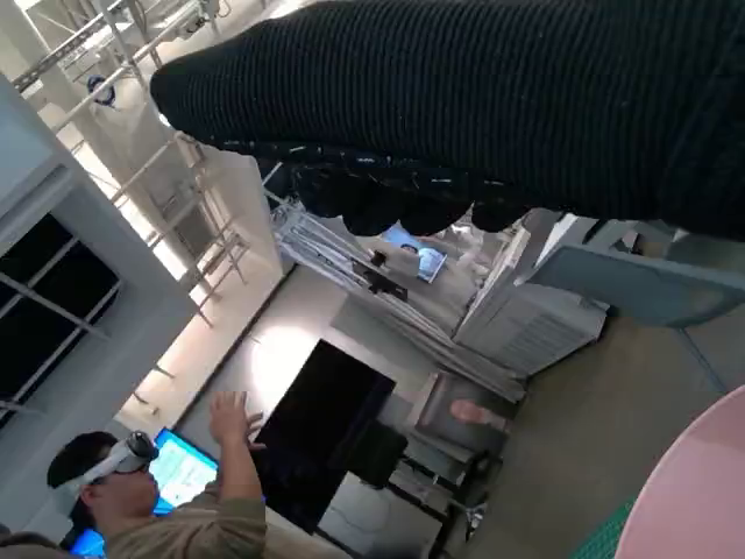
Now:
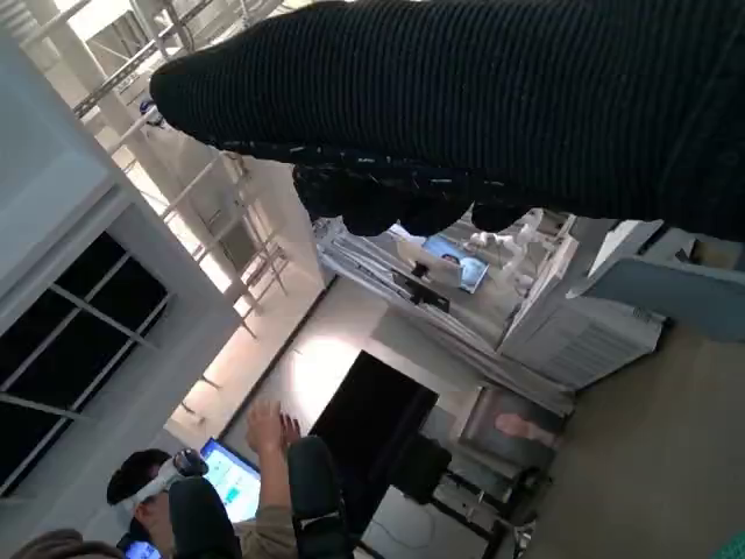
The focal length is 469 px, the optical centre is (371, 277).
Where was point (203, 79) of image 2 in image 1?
on the gripper
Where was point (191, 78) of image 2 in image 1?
on the gripper
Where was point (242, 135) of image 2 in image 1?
on the gripper
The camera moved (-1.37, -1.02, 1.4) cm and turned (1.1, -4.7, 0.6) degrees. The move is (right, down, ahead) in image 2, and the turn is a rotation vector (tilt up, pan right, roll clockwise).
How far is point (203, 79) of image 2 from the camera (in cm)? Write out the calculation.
Same point in image 1: it moves with the camera, so can't triangulate
Depth ≈ 8.4 cm
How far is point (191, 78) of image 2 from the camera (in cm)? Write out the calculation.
Same point in image 1: it moves with the camera, so can't triangulate
Depth ≈ 8.6 cm
